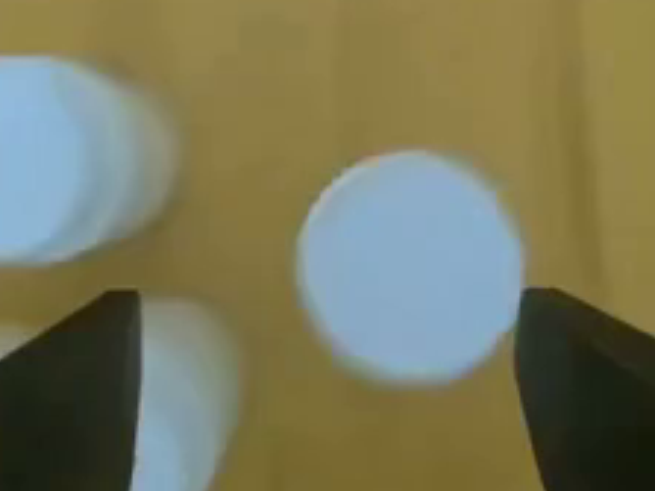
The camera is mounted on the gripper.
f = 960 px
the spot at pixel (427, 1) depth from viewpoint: 227 millimeters
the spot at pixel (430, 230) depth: 160 millimeters
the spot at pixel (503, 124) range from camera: 229 millimeters
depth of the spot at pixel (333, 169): 230 millimeters
